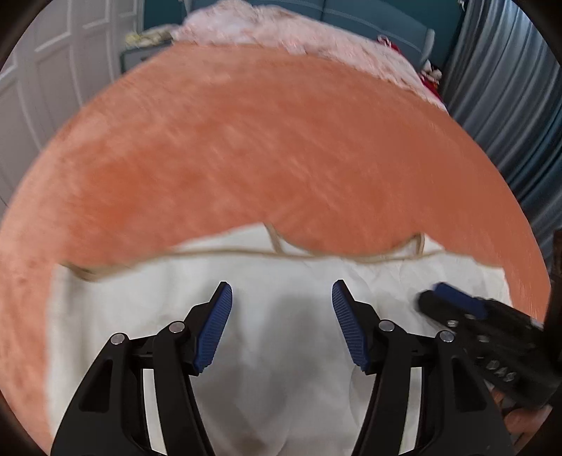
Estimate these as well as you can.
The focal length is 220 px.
What depth would a depth sensor at the camera report for the spot at (333, 135)? Give it in centimeters. Leave out the unit.
34.4
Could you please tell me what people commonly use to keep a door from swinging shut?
A doorstop
I'm trying to tell which is farther from the camera, the point located at (281, 333) or the orange bedspread located at (263, 140).
orange bedspread
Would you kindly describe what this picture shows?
Two dark grippers are held over a pale, puffy piece of fabric lying on a bed, with curtains in the background.
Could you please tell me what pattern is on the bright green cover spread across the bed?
The large cover is actually orange rather than green, and it looks mostly plain.
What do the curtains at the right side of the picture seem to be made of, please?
Woven fabric
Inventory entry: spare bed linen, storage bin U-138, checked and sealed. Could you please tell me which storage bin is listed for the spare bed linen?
Bin U-138
